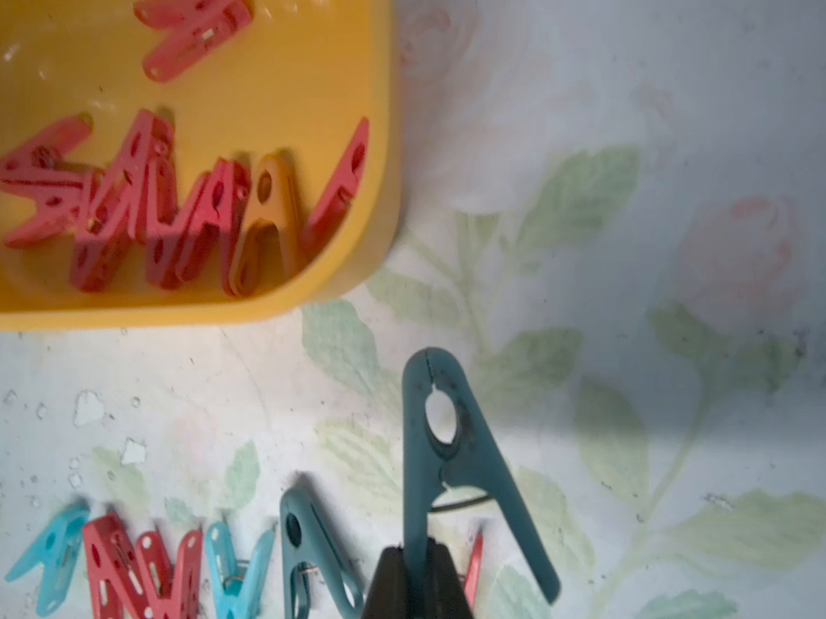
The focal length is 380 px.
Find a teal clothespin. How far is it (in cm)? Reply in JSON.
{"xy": [312, 546], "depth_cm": 16.7}
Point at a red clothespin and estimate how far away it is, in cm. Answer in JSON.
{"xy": [205, 16], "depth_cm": 17.9}
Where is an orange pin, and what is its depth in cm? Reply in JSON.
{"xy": [270, 210], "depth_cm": 16.8}
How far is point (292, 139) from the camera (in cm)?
18.0
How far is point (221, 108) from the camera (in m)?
0.187
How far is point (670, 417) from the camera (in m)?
0.152
